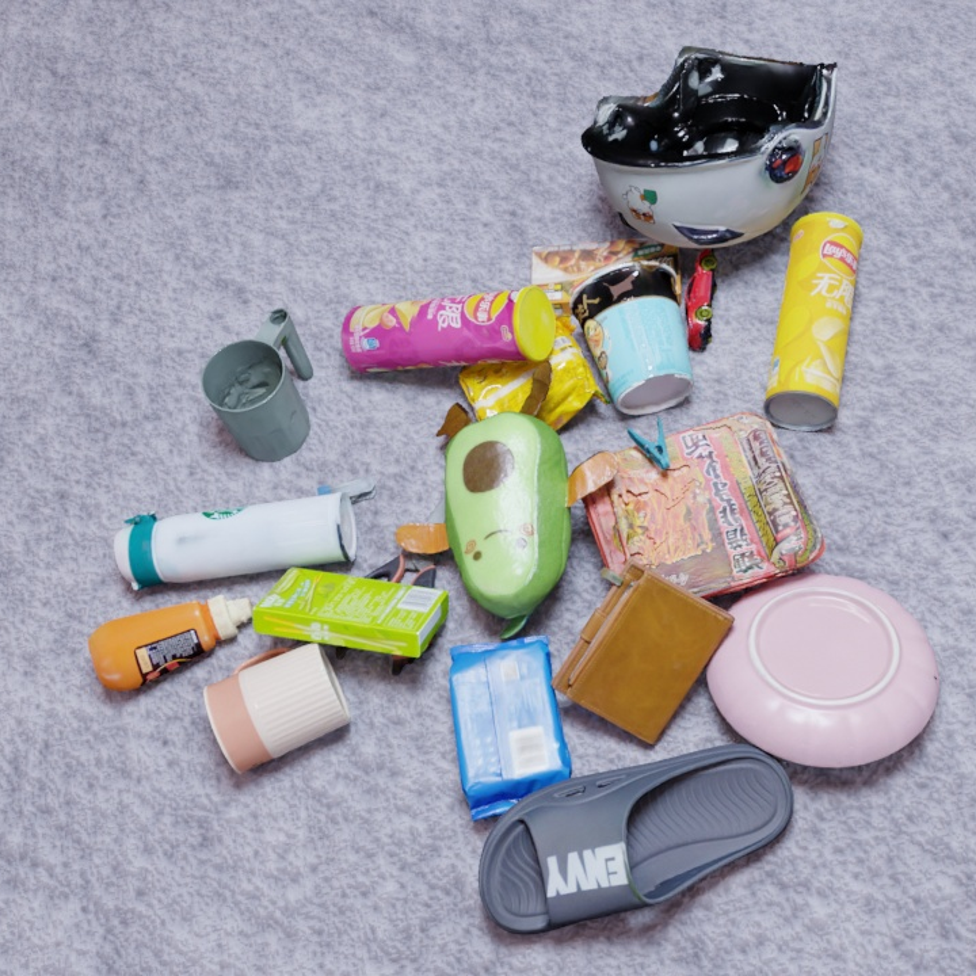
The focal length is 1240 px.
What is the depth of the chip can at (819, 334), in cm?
120.5
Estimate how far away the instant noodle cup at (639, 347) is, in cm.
120.6
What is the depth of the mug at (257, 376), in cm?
124.0
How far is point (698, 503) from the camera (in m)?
1.077
